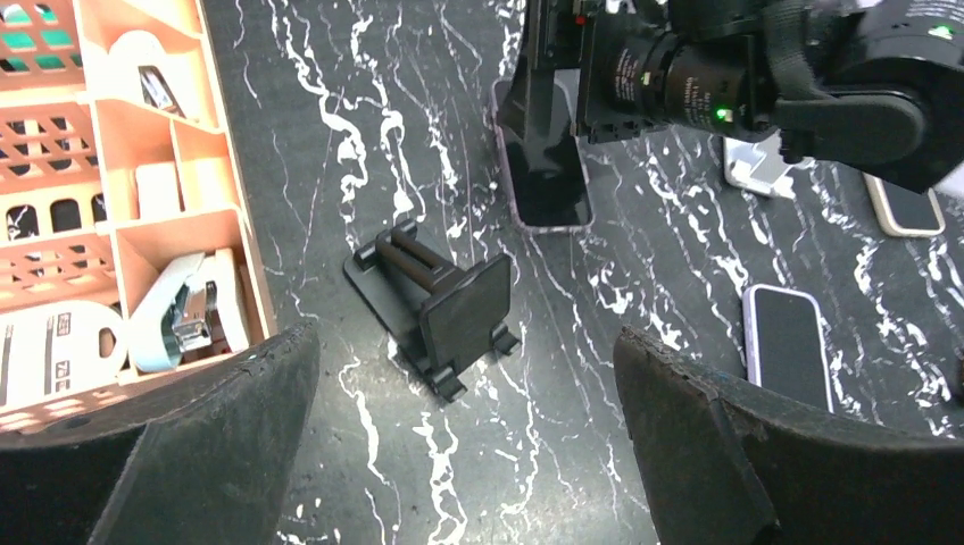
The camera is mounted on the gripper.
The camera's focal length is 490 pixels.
- A puck slides from the stapler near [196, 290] horizontally toward the right border of the image. Will it go over the image's central vertical line?
- Yes.
- Would it be correct to say the stapler sits farther from the lens than the white-edged phone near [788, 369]?
- No.
- Consider two statements: the stapler is to the right of the white-edged phone, and the stapler is to the left of the white-edged phone. Which statement holds, the first claim or the second claim?
- The second claim.
- If you guide a person facing the camera toward the white-edged phone by clock directions, with 12 straight ahead, is it closer to 9 o'clock or 3 o'clock?
- 9 o'clock.
